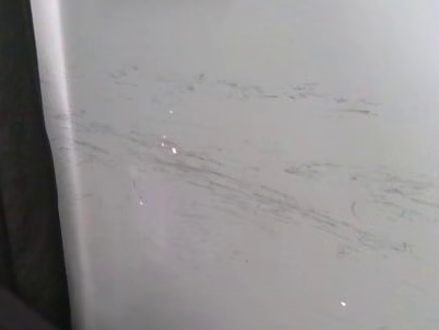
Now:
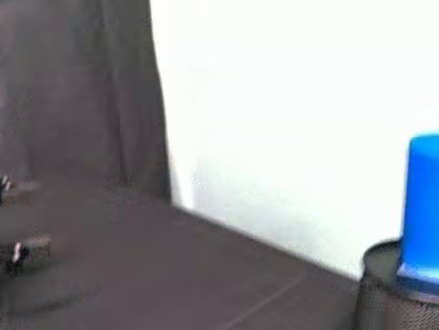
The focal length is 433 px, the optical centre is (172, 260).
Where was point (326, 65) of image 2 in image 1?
[212, 165]
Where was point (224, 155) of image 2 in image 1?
[120, 232]
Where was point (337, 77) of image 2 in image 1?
[222, 179]
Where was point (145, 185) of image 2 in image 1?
[33, 260]
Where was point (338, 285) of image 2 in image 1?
out of view
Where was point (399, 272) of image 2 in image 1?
out of view
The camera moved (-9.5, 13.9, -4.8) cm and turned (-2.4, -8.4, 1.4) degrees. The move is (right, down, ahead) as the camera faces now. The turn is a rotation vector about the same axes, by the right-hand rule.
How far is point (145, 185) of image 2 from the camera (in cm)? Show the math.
Same point in image 1: (33, 260)
Lens distortion: small
With the camera's turn undone = (33, 260) rotated by (2.4, 8.4, -1.4) degrees = (100, 245)
Shift in y = 245 - 185 = 60 px
Pixels from centre = 245 - 260 = -15 px
Depth = (focal length * move down - pixels from centre * move ahead) / shift = (433 * 13.9 - (-15) * (-4.8)) / 60 = (6018.7 - 72) / 60 = 5946.7 / 60 = 99.1 cm
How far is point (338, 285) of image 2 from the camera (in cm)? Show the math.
Same point in image 1: out of view, so can't triangulate
Estimated depth ≈ 44.8 cm
